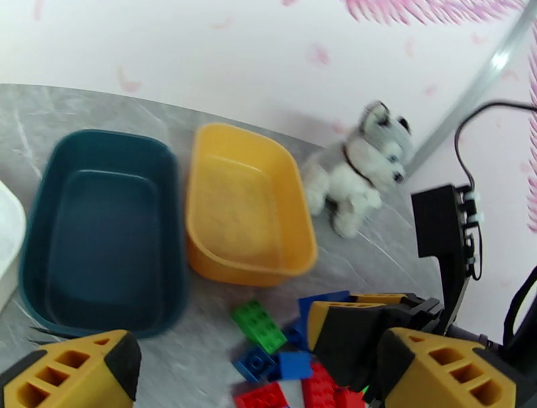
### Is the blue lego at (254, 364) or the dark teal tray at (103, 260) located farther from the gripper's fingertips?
the dark teal tray

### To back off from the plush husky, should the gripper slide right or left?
left

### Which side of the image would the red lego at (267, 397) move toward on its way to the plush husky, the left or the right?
right

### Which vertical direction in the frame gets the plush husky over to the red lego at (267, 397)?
down

